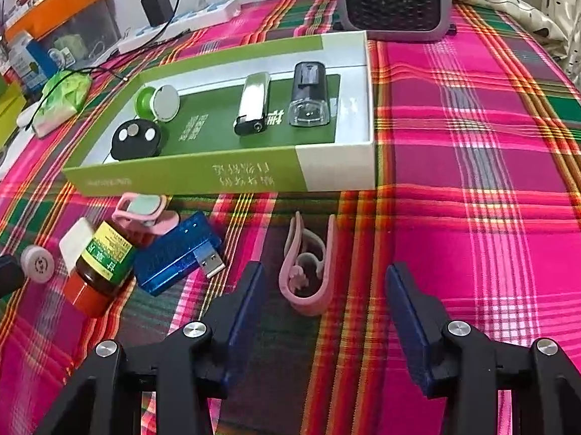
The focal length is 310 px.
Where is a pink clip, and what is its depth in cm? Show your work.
Location: (301, 241)
Endpoints: (283, 262), (333, 266)
Span in pixels = sqrt((333 - 283)^2 + (266 - 262)^2) = 50 px
Actual span ≈ 2.2 cm
Depth = focal length * actual span / span in pixels = 310 * 2.2 / 50 = 13.6 cm
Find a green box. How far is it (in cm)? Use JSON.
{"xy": [332, 157], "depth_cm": 15.1}
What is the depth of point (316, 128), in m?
0.207
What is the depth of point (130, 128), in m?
0.210
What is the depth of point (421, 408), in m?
0.095
